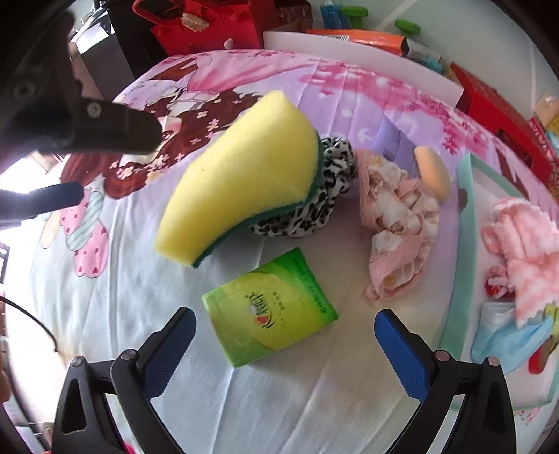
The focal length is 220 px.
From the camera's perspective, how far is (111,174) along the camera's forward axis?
0.18 metres

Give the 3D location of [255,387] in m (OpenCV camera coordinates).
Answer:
(-0.017, 0.087, 0.111)

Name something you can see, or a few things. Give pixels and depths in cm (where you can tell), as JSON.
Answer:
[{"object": "teal tray", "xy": [461, 244], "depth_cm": 13.3}, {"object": "green tissue pack", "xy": [273, 311], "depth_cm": 10.7}, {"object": "purple cloth", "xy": [395, 143], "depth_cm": 14.4}, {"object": "blue mask", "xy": [507, 338]}, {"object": "beige puff", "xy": [433, 175], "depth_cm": 13.7}, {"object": "leopard-print scrunchie", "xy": [314, 198]}]

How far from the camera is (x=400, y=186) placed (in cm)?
11.0

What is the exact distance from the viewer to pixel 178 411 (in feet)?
0.34

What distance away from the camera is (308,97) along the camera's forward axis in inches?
8.08

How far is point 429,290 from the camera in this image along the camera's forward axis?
12.8 cm

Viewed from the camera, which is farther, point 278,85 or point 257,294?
point 278,85

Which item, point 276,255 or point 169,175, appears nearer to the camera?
point 276,255

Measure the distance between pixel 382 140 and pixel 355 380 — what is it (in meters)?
0.17

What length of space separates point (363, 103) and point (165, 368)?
29.8 cm

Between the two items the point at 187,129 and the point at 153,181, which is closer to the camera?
the point at 153,181

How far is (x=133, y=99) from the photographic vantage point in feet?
0.71

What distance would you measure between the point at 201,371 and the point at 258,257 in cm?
8.6

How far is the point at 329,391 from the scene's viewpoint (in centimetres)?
10.9

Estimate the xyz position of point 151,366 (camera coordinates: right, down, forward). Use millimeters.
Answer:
(-49, 45, 60)

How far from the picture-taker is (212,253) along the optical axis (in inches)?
5.58

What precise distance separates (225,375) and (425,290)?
147 mm
